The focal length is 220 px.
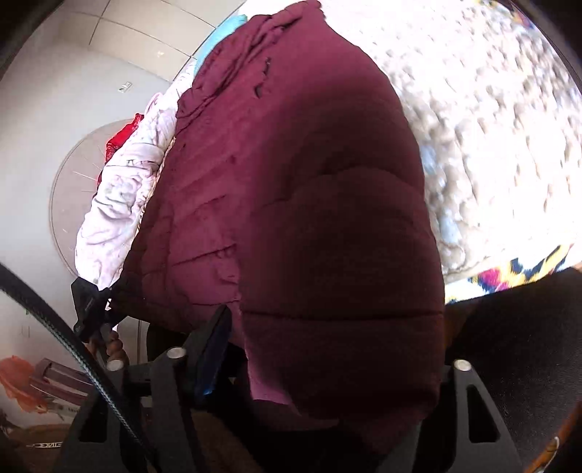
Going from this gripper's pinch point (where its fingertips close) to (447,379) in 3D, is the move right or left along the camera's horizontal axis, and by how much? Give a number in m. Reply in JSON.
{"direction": "right", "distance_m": 0.059}

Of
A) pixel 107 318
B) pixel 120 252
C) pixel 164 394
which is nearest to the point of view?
pixel 164 394

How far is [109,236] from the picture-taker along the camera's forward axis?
652 millimetres

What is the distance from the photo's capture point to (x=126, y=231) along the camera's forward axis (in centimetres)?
70.0

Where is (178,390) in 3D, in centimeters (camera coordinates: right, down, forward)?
(-3.4, 4.3, 5.3)

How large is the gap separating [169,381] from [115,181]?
1021mm

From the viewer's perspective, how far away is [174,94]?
86.1cm

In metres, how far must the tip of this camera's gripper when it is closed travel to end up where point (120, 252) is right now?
0.855

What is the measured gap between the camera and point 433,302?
6.5 cm

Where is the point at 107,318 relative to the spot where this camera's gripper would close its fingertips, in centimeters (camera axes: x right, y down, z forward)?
(-35.7, 9.9, 19.3)

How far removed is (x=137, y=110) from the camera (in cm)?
142.5

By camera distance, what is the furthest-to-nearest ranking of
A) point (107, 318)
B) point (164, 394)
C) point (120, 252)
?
1. point (120, 252)
2. point (107, 318)
3. point (164, 394)

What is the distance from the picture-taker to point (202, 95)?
0.303m

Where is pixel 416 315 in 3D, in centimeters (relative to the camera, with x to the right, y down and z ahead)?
(4.3, 2.1, 6.3)

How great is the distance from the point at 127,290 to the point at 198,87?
1.317 ft

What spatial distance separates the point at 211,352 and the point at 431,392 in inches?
3.24

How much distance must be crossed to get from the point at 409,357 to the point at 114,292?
467 millimetres

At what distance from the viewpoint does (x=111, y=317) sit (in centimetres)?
32.8

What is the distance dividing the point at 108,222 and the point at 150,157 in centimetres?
35.3

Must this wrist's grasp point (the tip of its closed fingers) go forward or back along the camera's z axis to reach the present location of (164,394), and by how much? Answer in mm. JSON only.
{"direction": "back", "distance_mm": 79}

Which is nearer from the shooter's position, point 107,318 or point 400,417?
point 400,417

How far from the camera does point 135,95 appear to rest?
4.554 feet

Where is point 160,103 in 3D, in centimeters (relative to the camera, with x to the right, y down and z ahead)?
(-67.2, -78.0, 85.1)

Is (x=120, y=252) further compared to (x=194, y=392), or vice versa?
(x=120, y=252)

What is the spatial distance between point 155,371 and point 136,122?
1.691 meters

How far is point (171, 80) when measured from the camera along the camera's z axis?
1699 millimetres

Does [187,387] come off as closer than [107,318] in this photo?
Yes
